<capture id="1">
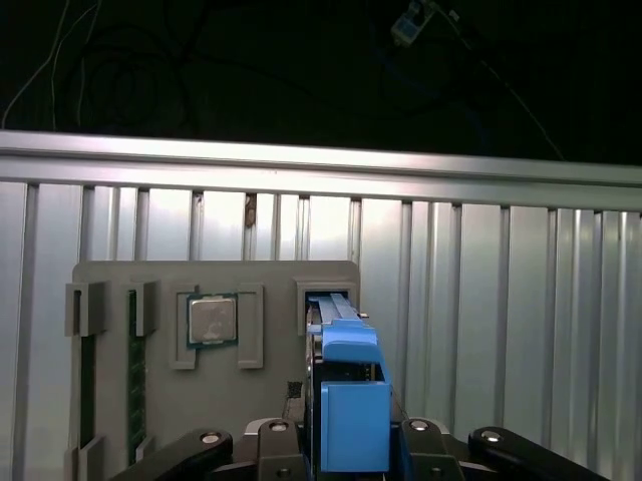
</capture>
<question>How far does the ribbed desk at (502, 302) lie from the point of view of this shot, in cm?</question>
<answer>31.3 centimeters.</answer>
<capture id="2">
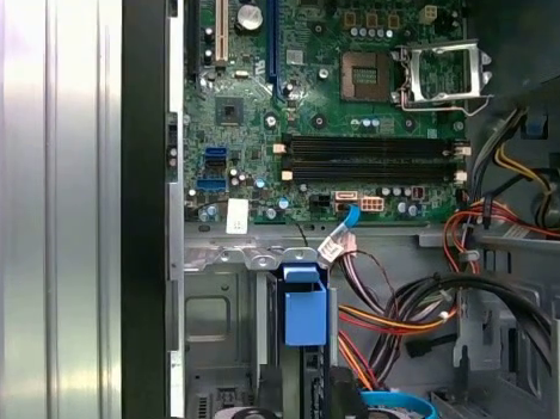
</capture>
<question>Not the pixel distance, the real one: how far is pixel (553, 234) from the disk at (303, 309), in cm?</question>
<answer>26.7 centimeters.</answer>
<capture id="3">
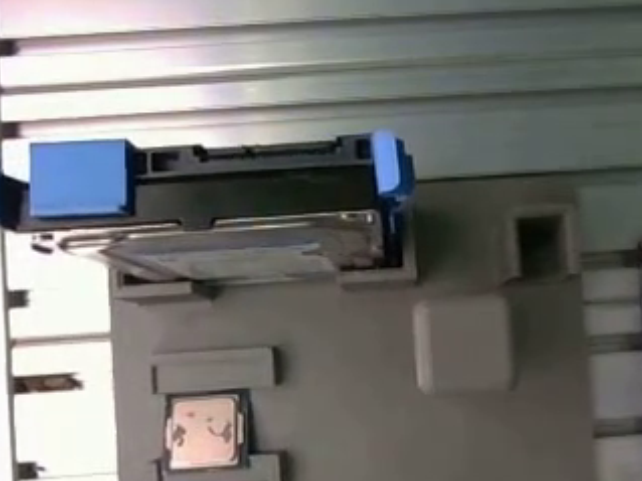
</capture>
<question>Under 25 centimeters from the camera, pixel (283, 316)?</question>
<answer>No.</answer>
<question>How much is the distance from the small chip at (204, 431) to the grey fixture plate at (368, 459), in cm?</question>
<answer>7.5 centimeters.</answer>
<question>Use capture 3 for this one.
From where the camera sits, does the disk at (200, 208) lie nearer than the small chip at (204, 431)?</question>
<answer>Yes.</answer>
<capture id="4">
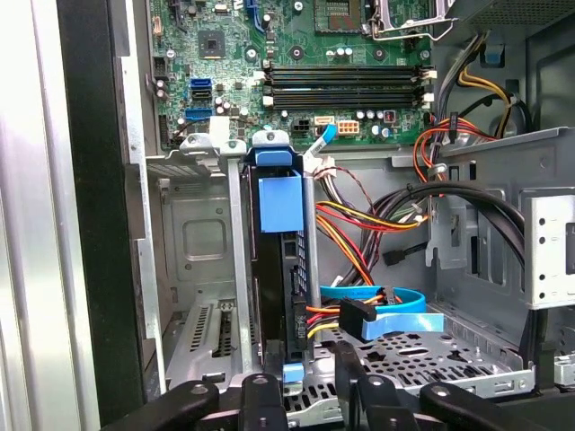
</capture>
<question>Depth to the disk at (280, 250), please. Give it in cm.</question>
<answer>17.8 centimeters.</answer>
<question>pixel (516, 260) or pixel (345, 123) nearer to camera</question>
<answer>Pixel (516, 260).</answer>
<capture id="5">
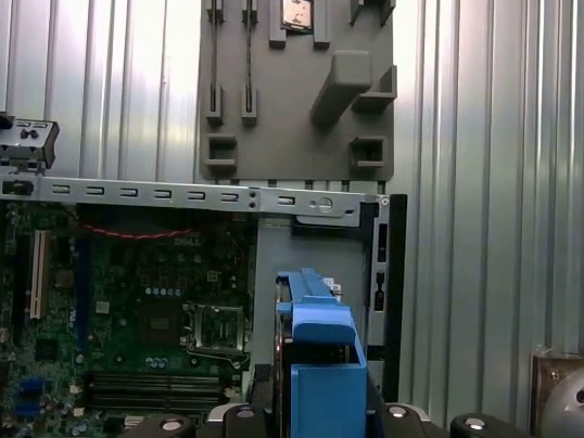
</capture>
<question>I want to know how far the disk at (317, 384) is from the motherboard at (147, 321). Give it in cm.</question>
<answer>35.7 centimeters.</answer>
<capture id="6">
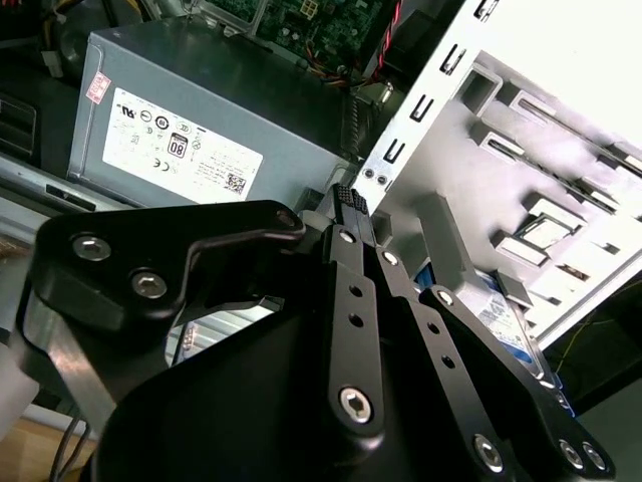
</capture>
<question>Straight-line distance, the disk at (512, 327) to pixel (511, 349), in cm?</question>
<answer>3.6 centimeters.</answer>
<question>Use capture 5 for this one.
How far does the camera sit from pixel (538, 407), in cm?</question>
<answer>47.2 centimeters.</answer>
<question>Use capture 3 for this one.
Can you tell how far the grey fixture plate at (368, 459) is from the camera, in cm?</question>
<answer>35.8 centimeters.</answer>
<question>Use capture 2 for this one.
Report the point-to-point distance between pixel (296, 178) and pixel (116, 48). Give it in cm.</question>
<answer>18.0 centimeters.</answer>
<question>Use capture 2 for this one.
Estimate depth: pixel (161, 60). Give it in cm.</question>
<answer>20.7 centimeters.</answer>
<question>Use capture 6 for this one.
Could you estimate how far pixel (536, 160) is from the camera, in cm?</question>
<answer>35.1 centimeters.</answer>
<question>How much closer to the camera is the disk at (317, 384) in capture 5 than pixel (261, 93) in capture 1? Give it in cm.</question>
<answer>98.2 centimeters.</answer>
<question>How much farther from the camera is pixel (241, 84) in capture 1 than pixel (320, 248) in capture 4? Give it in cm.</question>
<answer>75.9 centimeters.</answer>
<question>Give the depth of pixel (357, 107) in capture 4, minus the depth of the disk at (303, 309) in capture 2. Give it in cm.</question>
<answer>8.0 centimeters.</answer>
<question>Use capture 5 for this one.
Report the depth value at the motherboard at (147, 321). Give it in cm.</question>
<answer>43.2 centimeters.</answer>
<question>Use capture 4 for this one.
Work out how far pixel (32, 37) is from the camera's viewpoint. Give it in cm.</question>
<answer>29.4 centimeters.</answer>
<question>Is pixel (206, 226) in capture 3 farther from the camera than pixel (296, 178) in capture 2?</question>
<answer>No.</answer>
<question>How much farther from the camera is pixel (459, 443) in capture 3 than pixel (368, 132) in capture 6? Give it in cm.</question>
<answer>9.7 centimeters.</answer>
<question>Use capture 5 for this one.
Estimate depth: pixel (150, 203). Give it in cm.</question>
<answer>28.1 centimeters.</answer>
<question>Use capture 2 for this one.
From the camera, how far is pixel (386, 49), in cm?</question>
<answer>38.7 centimeters.</answer>
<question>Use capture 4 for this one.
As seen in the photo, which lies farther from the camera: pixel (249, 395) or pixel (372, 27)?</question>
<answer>Pixel (372, 27).</answer>
